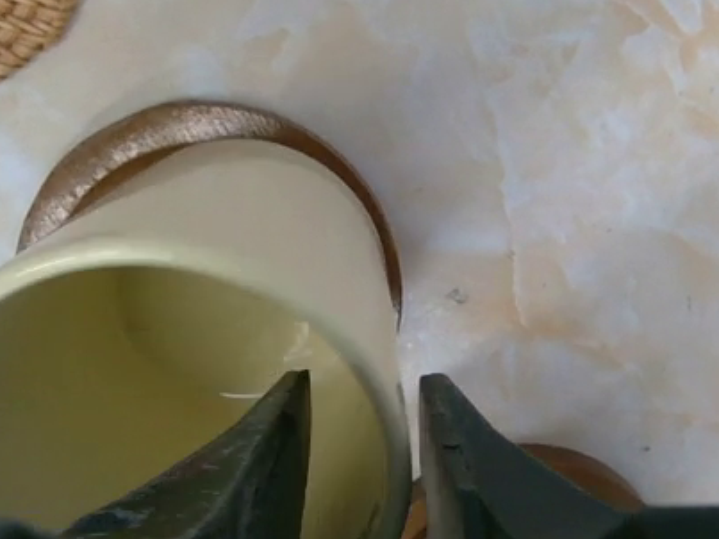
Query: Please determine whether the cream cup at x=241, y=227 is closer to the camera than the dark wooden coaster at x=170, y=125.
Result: yes
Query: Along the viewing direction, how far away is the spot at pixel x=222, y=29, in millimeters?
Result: 192 mm
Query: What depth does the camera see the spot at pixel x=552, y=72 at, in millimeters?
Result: 199 mm
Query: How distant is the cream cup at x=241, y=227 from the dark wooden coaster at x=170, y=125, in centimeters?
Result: 9 cm
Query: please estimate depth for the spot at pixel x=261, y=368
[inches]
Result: 8 in
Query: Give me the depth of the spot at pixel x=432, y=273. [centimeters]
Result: 21 cm
